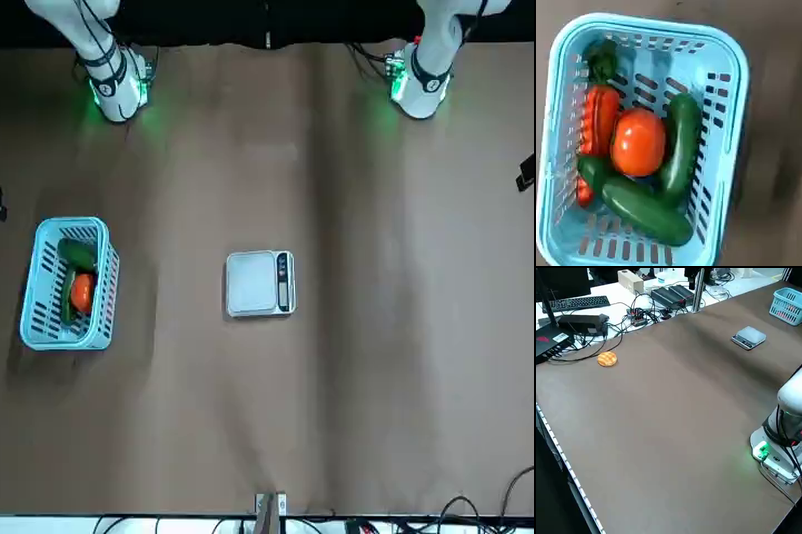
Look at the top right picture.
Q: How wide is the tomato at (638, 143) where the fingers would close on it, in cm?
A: 6.6 centimetres
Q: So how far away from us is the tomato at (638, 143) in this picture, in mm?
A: 502 millimetres
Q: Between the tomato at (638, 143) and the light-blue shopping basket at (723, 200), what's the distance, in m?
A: 0.125 metres
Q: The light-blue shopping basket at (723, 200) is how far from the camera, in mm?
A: 439 millimetres
